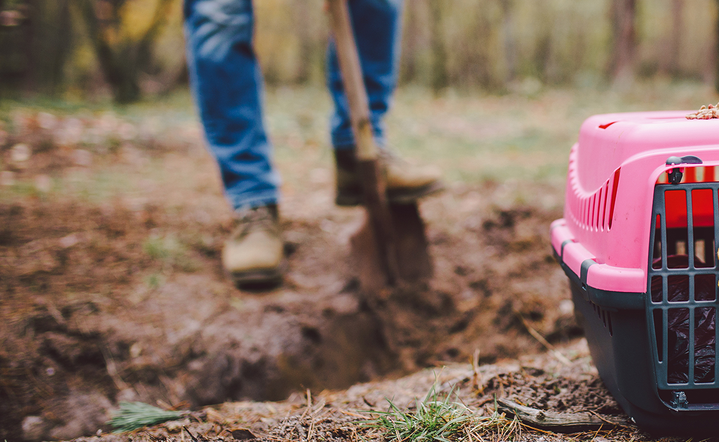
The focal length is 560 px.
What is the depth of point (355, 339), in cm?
120.5
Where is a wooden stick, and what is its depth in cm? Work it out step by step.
Pixel: (557, 419)
Edge pixels: (500, 410), (623, 424)
Apparent span = sqrt((623 - 500)^2 + (424 - 410)^2) = 124 px
Physical span ≈ 16.3 cm
Depth = focal length * physical span / apparent span = 560 * 16.3 / 124 = 73.6 cm
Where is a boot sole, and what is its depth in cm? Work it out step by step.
Pixel: (392, 195)
Edge pixels: (334, 201), (443, 188)
Apparent span = sqrt((443 - 334)^2 + (201 - 188)^2) = 110 px
Physical span ≈ 26.0 cm
Depth = focal length * physical span / apparent span = 560 * 26.0 / 110 = 132.4 cm
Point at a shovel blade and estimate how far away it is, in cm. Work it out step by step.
Pixel: (403, 247)
Edge pixels: (358, 277), (423, 224)
Apparent span = sqrt((423 - 358)^2 + (277 - 224)^2) = 84 px
Physical span ≈ 19.8 cm
Depth = focal length * physical span / apparent span = 560 * 19.8 / 84 = 132.0 cm
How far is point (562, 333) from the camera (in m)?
1.146
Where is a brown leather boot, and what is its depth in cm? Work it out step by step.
Pixel: (395, 179)
Edge pixels: (337, 176), (443, 184)
Apparent span = sqrt((443 - 337)^2 + (184 - 176)^2) = 106 px
Physical span ≈ 25.3 cm
Depth = focal length * physical span / apparent span = 560 * 25.3 / 106 = 133.7 cm
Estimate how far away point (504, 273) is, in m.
1.301
